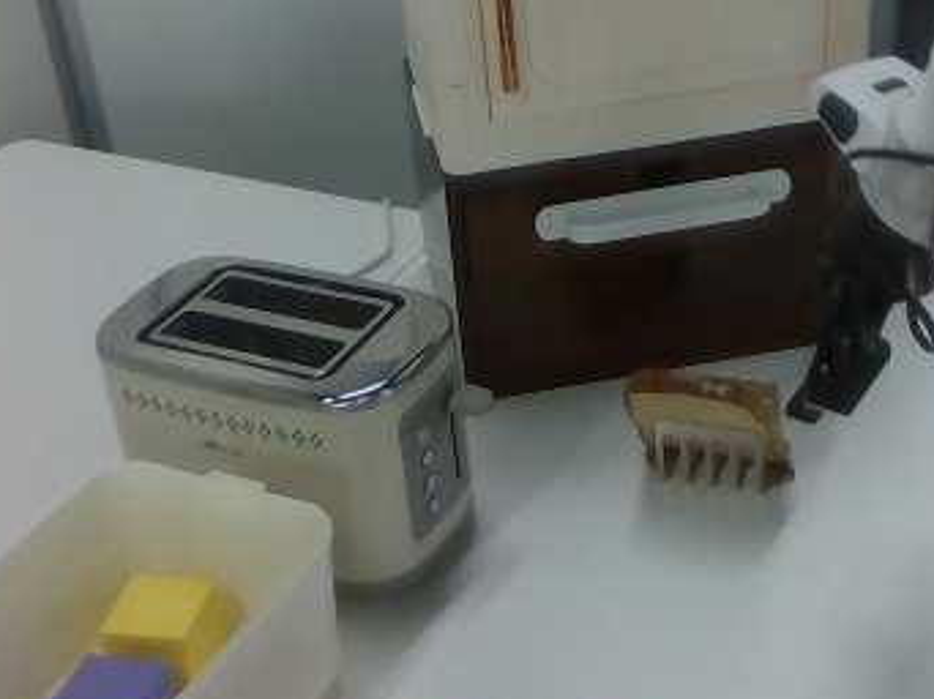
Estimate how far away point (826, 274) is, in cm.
109.1
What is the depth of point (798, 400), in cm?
104.8
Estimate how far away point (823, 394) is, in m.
1.001
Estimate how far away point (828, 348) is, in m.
1.016
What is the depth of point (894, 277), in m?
0.964
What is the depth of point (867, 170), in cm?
94.1
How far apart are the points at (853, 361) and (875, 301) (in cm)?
3.8
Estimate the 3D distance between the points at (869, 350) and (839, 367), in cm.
2.1
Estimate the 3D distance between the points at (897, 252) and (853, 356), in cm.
6.8
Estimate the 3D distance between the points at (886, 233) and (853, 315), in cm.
6.4
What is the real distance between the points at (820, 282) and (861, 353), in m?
0.131
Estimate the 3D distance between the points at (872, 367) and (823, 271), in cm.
12.8
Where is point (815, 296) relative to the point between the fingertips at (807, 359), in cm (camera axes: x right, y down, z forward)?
0.9, -4.2, 1.6
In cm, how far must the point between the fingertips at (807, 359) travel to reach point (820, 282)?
5.2
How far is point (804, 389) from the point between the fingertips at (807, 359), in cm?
5.8
